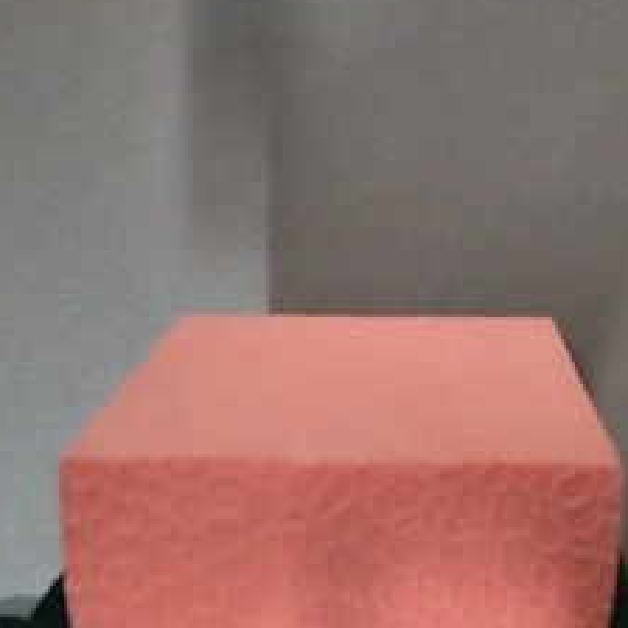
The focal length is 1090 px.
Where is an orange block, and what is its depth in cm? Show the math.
Location: (340, 525)
Edge pixels: (68, 574), (612, 574)
Apparent span = 612 - 68 = 544 px
Real span ≈ 5.8 cm
Distance = focal length · real span / apparent span = 1090 · 5.8 / 544 = 11.6 cm
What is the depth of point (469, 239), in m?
0.209
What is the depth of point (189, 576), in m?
0.114
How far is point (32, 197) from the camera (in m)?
0.209
